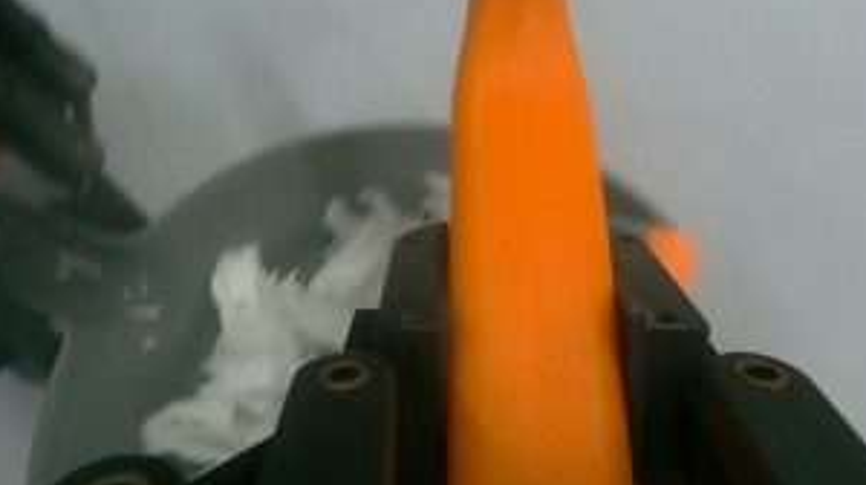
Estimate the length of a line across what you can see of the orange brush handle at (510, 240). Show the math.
Real span ≈ 2.3 cm
Endpoints: (452, 243), (608, 237)
Span in pixels = √((608 - 452)² + (243 - 237)²) = 156 px
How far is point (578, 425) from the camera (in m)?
0.077
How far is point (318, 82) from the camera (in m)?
0.258
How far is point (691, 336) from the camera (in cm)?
7.6
